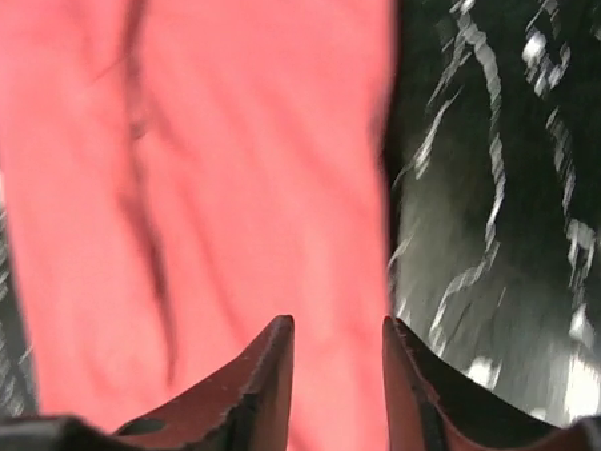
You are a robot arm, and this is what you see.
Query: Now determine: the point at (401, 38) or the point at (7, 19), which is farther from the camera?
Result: the point at (7, 19)
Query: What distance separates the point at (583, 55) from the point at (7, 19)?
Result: 26.4 centimetres
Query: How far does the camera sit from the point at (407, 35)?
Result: 20.3 centimetres
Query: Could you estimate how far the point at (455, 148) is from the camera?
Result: 20.1 centimetres
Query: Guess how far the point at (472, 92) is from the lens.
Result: 19.5 centimetres
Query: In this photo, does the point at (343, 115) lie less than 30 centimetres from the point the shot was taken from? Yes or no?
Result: yes
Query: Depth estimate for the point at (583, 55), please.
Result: 17.5 centimetres
